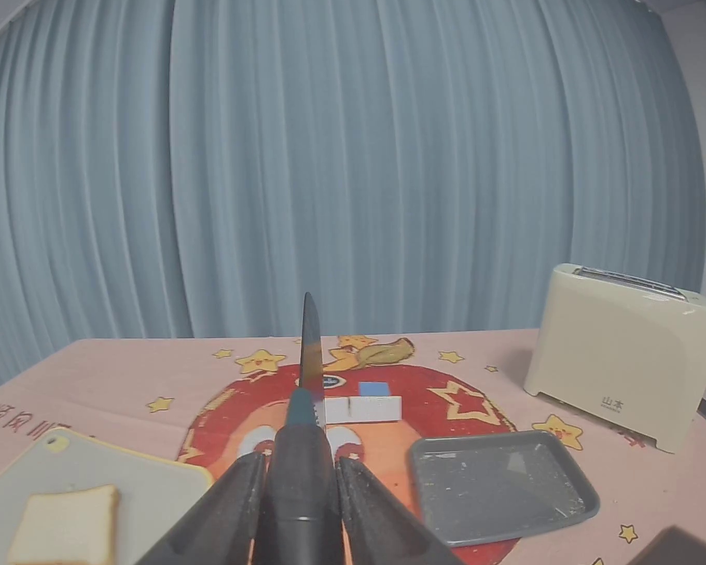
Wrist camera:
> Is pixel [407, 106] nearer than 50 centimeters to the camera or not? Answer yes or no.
no
